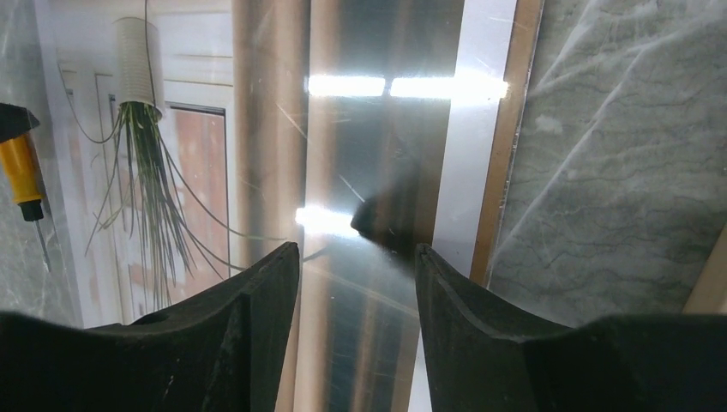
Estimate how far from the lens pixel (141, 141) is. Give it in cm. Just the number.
22.3
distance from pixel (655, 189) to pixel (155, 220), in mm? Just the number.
254
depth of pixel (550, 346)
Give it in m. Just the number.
0.042
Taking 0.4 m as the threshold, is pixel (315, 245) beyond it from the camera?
no
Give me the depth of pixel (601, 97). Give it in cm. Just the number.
11.8
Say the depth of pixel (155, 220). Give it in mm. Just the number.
233
